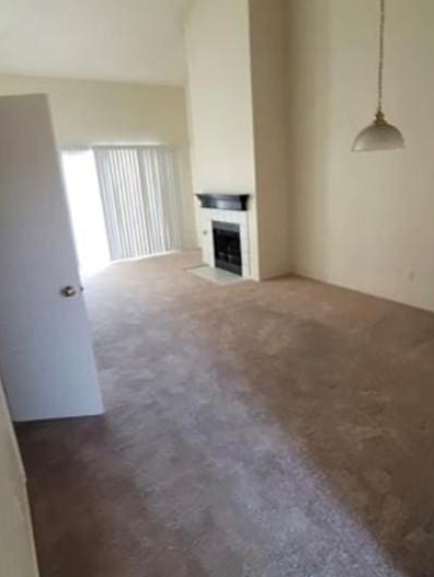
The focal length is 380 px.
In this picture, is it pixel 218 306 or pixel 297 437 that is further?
pixel 218 306

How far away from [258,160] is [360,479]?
3.89 metres

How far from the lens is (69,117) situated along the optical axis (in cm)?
625

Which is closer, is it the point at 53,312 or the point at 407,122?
the point at 53,312

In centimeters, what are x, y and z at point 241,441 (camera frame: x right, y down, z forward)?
(15, 89, 235)

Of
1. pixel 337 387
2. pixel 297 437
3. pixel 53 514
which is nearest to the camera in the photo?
pixel 53 514

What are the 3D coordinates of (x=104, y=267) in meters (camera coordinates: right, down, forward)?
(-2.02, -0.41, 6.84)

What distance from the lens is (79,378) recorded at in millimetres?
2598

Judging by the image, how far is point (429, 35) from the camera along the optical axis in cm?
331

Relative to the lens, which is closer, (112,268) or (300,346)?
(300,346)

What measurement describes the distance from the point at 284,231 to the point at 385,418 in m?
3.36

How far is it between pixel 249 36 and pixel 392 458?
4641mm

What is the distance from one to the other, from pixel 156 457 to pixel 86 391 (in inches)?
27.5

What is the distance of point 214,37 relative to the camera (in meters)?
4.95

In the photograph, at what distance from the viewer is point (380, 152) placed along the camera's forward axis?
401cm

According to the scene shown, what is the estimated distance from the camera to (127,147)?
6.83m

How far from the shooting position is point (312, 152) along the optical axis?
15.8 feet

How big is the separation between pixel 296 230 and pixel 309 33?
2.52 m

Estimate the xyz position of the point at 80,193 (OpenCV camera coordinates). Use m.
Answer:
(-2.45, -1.74, 6.70)

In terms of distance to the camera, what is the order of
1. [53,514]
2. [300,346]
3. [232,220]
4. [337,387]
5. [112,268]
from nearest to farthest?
[53,514]
[337,387]
[300,346]
[232,220]
[112,268]

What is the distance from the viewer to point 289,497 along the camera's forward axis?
194 centimetres

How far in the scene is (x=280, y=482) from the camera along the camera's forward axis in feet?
6.67

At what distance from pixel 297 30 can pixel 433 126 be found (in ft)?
7.54
